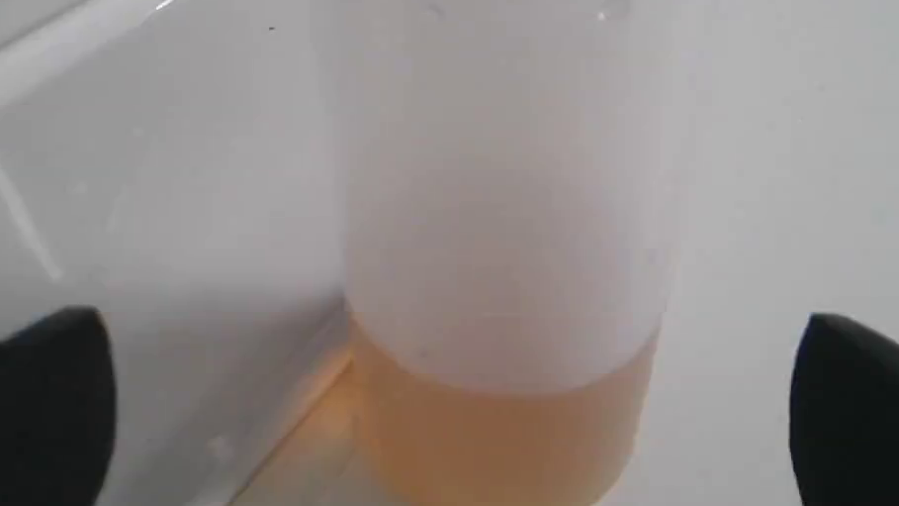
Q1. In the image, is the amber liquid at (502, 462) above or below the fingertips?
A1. below

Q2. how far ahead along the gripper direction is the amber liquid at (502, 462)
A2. 0.052 metres

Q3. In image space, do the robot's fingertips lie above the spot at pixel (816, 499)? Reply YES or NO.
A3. YES

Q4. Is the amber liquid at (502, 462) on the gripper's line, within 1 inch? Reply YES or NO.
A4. NO

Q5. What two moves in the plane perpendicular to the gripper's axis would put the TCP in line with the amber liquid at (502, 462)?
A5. right by 0.010 metres, down by 0.056 metres

